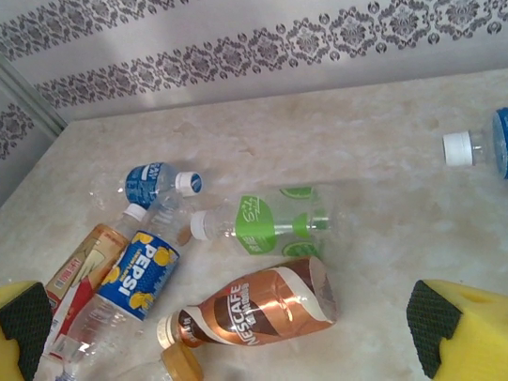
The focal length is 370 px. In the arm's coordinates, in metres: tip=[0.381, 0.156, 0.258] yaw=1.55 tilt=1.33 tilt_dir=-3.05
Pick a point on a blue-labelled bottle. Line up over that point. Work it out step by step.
Blue-labelled bottle: at (500, 144)
Going straight down, the gripper lands: below the picture
Offset right in the picture ≈ 0.163 m
Offset up in the picture ≈ 0.188 m
Picture right, in the arm's axes = (cos(yaw), sin(yaw)) = (cos(1.55), sin(1.55)) = (0.021, 1.000)
Picture up, in the arm's axes = (-sin(yaw), cos(yaw)) = (-1.000, 0.021)
Move = offset right · picture right + offset up · picture up = 0.163 · (0.021, 1.000) + 0.188 · (-1.000, 0.021) = (-0.185, 0.167) m
New position = tip + move = (0.381, 0.156) + (-0.185, 0.167) = (0.196, 0.323) m
Distance to move = √((-0.185)² + 0.167²) = 0.249 m
Lined up before the move (within 0.02 m)? 0.249 ≥ 0.02, so no
